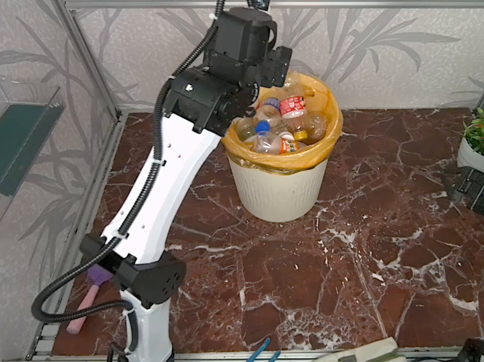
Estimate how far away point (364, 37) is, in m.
1.08
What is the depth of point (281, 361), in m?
0.79
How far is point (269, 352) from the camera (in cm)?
79.1
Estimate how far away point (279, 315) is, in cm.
83.8
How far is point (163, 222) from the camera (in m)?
0.47
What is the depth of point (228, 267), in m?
0.91
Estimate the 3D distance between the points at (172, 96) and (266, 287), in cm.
57.1
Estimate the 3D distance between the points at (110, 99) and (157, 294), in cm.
87.2
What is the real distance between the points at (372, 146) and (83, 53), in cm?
86.0
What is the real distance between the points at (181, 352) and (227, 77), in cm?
61.0
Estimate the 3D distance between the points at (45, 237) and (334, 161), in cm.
76.6
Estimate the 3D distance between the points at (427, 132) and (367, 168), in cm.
24.8
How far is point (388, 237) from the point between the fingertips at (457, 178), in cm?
28.3
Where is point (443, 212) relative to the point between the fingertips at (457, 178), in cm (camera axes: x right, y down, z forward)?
8.4, 11.1, 26.0
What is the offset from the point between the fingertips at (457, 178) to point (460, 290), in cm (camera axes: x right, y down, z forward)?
6.7, 26.6, 13.2
